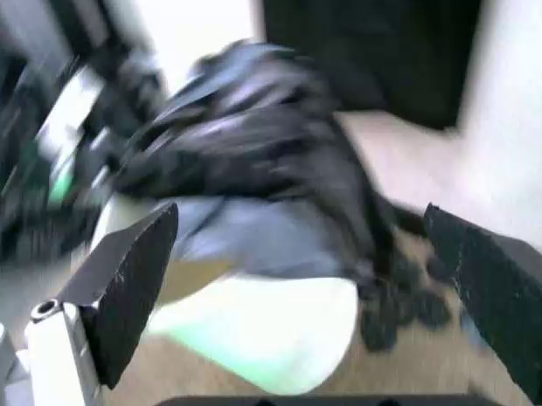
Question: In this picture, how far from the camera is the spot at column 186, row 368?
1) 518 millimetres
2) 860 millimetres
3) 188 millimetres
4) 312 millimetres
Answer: 1) 518 millimetres

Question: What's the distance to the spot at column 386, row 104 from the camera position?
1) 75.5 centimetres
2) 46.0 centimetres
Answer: 2) 46.0 centimetres

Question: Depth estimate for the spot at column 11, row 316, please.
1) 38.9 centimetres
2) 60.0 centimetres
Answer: 2) 60.0 centimetres

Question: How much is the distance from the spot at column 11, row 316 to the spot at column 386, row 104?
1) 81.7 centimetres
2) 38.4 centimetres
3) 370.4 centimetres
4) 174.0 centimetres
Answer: 1) 81.7 centimetres

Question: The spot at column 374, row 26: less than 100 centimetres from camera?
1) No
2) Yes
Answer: 2) Yes

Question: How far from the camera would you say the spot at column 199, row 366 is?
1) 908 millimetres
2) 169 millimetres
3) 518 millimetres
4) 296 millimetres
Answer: 3) 518 millimetres

